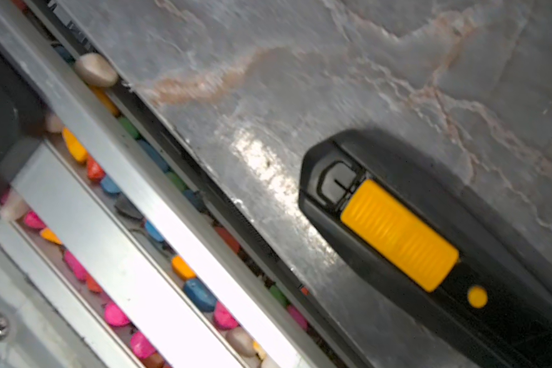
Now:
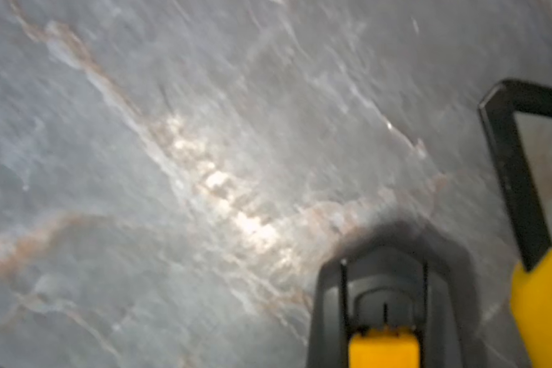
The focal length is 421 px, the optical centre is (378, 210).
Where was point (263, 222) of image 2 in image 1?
[401, 34]
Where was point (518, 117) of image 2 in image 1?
out of view
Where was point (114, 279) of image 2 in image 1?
[292, 96]
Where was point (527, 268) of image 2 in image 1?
out of view
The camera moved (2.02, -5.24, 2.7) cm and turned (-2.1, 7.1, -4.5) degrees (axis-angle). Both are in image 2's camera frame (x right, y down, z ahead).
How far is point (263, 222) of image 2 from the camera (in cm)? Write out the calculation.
Same point in image 1: (401, 34)
Lens distortion: small, but non-square pixels can throw off triangulation
Depth ≈ 8.9 cm
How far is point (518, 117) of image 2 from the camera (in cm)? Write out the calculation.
Same point in image 1: out of view, so can't triangulate
Depth ≈ 7.3 cm
